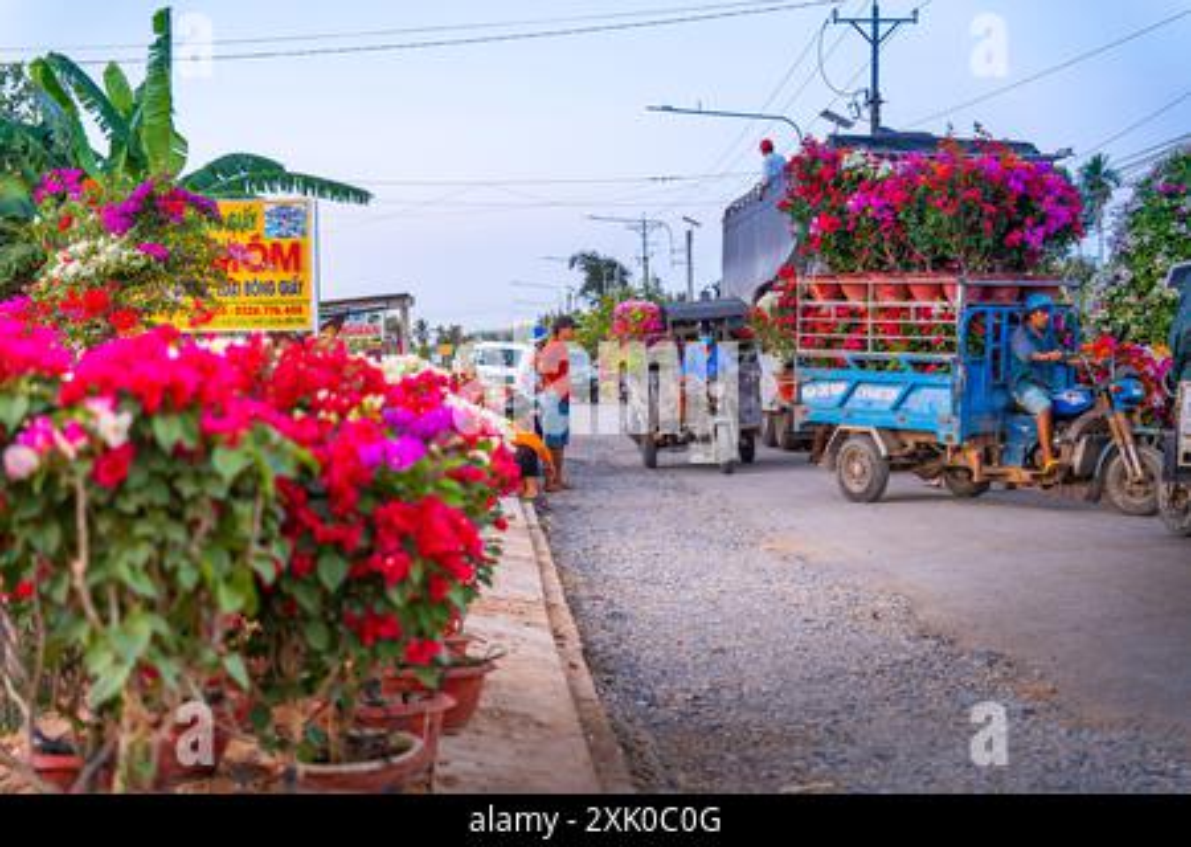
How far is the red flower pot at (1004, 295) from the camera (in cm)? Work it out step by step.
Edge pixels: (986, 299), (1018, 299)
Actual size ≈ 31.5 cm
Apparent size = 1018 − 986 = 32 px
Focal length ≈ 1500 px
Distance from the camera = focal length × actual size / apparent size = 1500 × 31.5 / 32 = 1476.6 cm
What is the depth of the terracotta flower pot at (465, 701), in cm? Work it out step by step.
Edge pixels: (474, 662), (445, 733)
Actual size ≈ 29.2 cm
Apparent size = √((474 − 445)² + (733 − 662)²) = 77 px
Distance from the camera = focal length × actual size / apparent size = 1500 × 29.2 / 77 = 568.8 cm
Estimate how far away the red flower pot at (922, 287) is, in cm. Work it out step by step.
Edge pixels: (907, 287), (942, 287)
Actual size ≈ 34.1 cm
Apparent size = 942 − 907 = 35 px
Distance from the camera = focal length × actual size / apparent size = 1500 × 34.1 / 35 = 1461.4 cm
